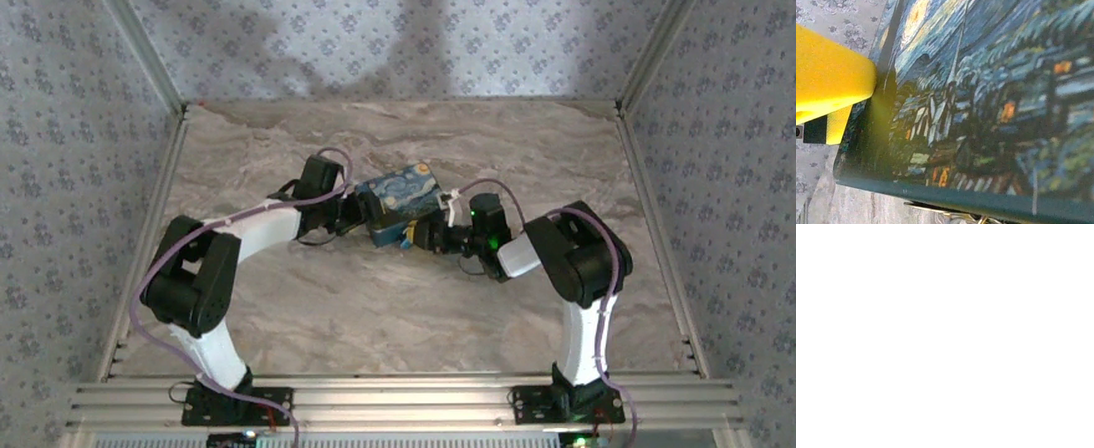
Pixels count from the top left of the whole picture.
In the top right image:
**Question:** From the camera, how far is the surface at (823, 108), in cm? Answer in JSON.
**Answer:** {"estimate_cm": 12.0}

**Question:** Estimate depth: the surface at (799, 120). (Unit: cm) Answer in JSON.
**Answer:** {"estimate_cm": 12.6}

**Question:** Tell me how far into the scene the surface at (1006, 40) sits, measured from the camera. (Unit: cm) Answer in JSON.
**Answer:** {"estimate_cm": 4.9}

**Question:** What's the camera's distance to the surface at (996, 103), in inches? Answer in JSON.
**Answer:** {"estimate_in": 1.8}

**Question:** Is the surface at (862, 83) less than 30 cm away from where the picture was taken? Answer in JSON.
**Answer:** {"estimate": true}

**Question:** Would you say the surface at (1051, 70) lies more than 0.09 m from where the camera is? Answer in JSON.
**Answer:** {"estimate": false}

